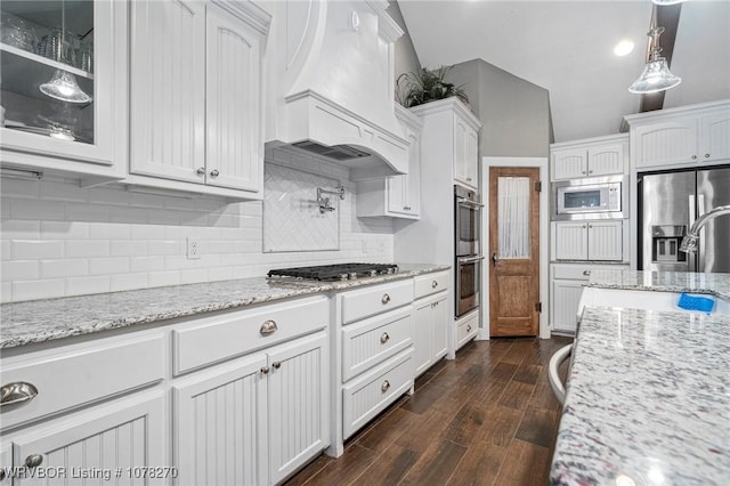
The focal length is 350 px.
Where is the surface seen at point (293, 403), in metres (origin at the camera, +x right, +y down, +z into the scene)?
(-0.32, 0.73, 1.59)

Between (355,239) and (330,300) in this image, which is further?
(355,239)

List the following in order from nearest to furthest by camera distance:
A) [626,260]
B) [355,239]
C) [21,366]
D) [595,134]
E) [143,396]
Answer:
[21,366]
[143,396]
[355,239]
[626,260]
[595,134]

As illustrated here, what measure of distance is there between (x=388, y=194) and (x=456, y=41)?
89.9 inches

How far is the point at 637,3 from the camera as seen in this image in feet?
10.7

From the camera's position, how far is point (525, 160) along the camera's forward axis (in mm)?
4066

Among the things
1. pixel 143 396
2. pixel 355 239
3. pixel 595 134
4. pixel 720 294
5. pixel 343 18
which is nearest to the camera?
pixel 143 396

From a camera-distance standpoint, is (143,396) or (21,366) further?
(143,396)

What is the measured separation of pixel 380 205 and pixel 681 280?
1.96m

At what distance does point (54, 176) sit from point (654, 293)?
2579 millimetres

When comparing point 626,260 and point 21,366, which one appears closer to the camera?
point 21,366

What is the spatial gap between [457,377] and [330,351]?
1.55m

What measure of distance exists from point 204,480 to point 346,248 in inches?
75.9

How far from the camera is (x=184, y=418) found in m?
1.18

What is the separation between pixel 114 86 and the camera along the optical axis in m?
1.28

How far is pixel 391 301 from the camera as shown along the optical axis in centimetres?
226

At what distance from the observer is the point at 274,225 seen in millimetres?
2289

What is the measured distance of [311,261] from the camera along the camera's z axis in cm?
258

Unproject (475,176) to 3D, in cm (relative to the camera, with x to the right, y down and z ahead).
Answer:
(125, -76, 394)

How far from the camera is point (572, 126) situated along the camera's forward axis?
4.65m

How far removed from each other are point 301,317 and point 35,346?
0.93 metres

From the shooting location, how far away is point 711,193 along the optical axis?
333cm

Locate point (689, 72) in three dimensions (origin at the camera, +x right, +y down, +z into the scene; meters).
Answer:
(3.42, -1.80, 3.67)
